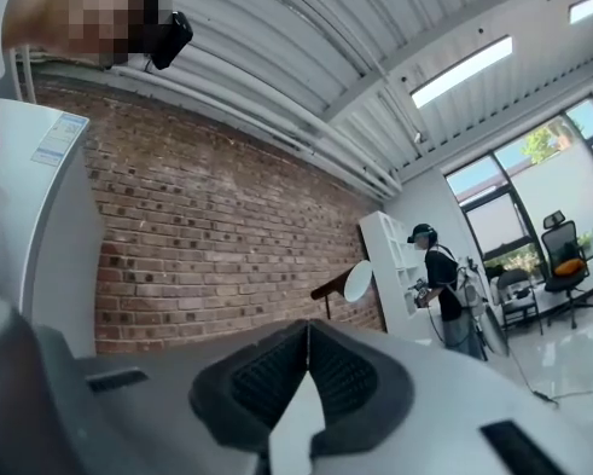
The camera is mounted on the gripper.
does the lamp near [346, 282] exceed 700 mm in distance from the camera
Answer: No.
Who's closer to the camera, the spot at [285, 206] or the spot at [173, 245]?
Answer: The spot at [173, 245].
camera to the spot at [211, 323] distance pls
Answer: 799 mm.
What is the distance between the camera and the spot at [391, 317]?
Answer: 1599 mm.
